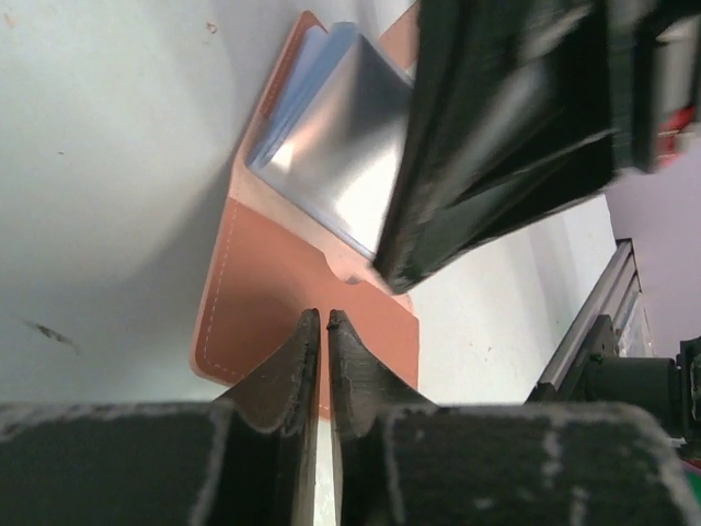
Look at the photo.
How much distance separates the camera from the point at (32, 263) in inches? 4.5 inches
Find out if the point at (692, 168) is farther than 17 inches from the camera yes
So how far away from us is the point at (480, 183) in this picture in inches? 5.5 inches
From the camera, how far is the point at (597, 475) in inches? 1.2 inches
